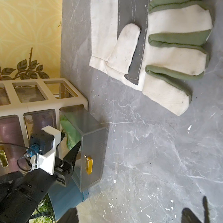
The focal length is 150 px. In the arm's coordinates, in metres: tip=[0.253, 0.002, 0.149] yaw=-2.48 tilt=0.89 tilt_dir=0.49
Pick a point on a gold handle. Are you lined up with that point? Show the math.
Gold handle: pixel (88, 165)
Spot straight below the gripper: (222, 148)
Error right in the image ≈ -0.250 m
Error up in the image ≈ -0.119 m
Image right, in the arm's axes = (cos(yaw), sin(yaw)) = (cos(-2.48), sin(-2.48)) = (-0.789, -0.614)
Image up, in the arm's axes = (-sin(yaw), cos(yaw)) = (0.614, -0.789)
Move = error right × image right + error up × image up = -0.250 × (-0.789, -0.614) + (-0.119) × (0.614, -0.789) = (0.124, 0.247) m
Goal = tip + move = (0.253, 0.002) + (0.124, 0.247) = (0.377, 0.249) m
Distance to move = √(0.124² + 0.247²) = 0.276 m
Lined up (within 0.02 m)? 0.276 ≥ 0.02, so no
